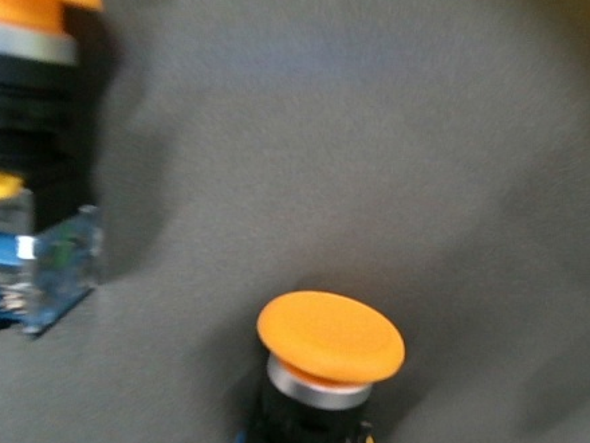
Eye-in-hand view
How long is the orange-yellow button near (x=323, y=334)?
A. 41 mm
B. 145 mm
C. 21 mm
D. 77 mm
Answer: A
